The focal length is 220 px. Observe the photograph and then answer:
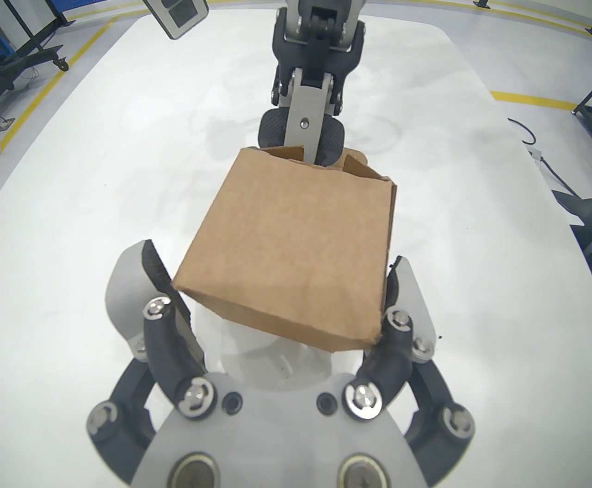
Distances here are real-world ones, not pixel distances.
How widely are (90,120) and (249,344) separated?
325 millimetres

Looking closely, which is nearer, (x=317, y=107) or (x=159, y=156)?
(x=317, y=107)

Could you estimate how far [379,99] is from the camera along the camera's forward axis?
268 mm

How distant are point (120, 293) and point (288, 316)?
6.5 cm

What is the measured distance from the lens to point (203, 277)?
0.268 feet

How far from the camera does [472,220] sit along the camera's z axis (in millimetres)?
193

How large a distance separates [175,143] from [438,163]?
27.8cm

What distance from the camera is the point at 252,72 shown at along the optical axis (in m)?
0.293

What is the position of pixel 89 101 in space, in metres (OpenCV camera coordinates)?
(-0.257, -0.195, 0.272)

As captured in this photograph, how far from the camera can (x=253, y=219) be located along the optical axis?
0.094 m

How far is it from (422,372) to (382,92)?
0.326 meters

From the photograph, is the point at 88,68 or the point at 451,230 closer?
the point at 451,230

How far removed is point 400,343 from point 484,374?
129mm

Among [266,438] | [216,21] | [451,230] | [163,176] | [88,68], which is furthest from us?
[88,68]

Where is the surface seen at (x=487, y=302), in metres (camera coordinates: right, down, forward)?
(0.157, 0.042, 0.161)

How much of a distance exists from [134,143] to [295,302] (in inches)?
10.45

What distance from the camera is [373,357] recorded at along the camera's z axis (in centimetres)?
7.2

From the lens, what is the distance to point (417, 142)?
23.6cm

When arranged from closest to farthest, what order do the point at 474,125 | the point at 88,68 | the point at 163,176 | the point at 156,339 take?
the point at 156,339 < the point at 163,176 < the point at 474,125 < the point at 88,68

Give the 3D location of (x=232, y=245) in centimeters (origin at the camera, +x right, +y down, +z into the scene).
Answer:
(-2.0, -0.1, 8.8)

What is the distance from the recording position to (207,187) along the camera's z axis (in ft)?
0.679

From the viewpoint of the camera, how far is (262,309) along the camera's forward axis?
7.4cm

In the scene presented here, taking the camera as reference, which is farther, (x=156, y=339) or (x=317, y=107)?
(x=317, y=107)
